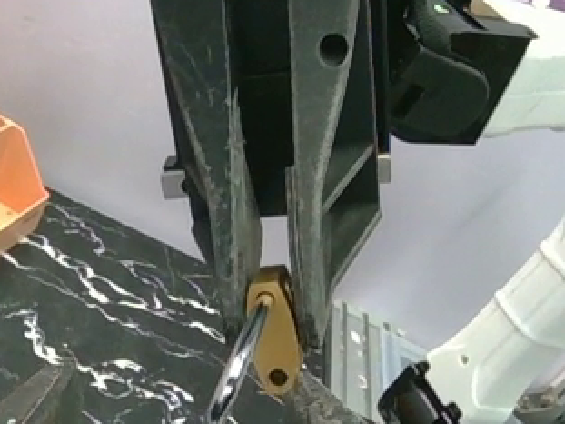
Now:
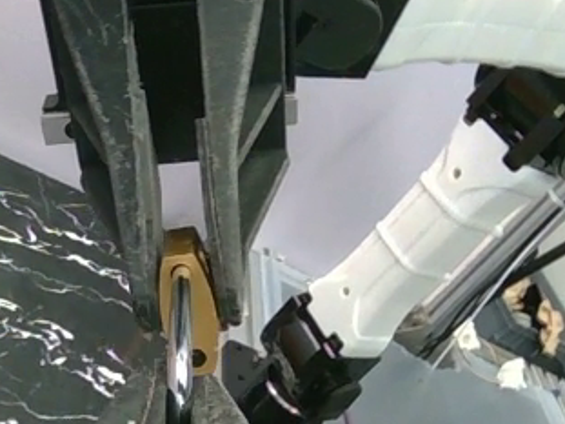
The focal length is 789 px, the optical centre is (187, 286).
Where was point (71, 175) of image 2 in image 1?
[190, 238]
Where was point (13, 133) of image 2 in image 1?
[143, 207]
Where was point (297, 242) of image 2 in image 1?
[417, 318]
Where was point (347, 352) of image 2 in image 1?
[467, 421]
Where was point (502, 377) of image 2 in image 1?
out of view
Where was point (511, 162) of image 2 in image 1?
out of view
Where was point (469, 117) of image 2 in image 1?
out of view
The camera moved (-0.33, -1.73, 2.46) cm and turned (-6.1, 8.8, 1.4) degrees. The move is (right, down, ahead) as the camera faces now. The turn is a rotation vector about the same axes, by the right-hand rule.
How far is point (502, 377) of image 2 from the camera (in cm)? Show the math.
Match in image 1: out of view, so can't triangulate
Depth ≈ 102.2 cm
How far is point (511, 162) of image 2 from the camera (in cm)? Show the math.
Match in image 1: out of view, so can't triangulate
Depth ≈ 50.2 cm
